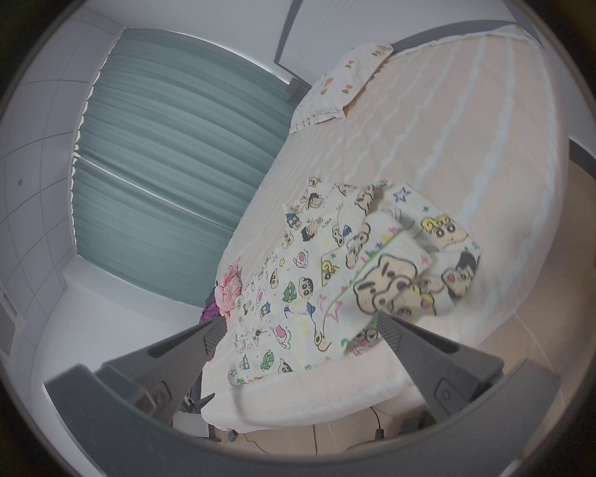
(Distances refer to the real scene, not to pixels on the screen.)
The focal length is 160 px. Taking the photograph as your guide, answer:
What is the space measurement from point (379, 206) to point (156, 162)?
2009 millimetres

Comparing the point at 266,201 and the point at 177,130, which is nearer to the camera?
the point at 266,201

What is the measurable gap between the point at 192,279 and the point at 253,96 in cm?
235.7

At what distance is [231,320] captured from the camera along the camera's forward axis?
601 millimetres

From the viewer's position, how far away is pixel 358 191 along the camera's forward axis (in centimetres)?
23.4

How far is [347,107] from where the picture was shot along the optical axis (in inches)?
17.01

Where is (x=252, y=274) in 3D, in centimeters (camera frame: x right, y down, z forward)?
(-16.6, 13.3, 57.3)

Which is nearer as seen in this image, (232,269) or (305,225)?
(305,225)

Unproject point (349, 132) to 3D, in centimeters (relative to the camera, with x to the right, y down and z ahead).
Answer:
(14.0, -28.6, 37.3)

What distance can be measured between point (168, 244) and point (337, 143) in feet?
7.088

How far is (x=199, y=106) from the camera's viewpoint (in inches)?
43.13

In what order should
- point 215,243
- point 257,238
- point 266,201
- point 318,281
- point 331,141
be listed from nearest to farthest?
point 318,281 < point 331,141 < point 257,238 < point 266,201 < point 215,243

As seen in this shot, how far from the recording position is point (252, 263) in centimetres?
63.3

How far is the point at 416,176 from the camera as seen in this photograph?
17.8 cm

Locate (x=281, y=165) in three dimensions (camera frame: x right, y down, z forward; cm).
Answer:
(-9.2, -43.4, 90.6)

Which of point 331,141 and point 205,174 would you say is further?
point 205,174

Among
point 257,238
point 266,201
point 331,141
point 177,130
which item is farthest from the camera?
point 177,130

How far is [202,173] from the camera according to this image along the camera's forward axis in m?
1.434

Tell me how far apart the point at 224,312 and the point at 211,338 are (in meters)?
0.684

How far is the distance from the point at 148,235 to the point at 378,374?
7.823 feet

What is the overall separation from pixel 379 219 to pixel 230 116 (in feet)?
5.676

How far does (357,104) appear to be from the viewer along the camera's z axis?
1.305 ft

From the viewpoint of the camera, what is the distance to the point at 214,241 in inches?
72.16
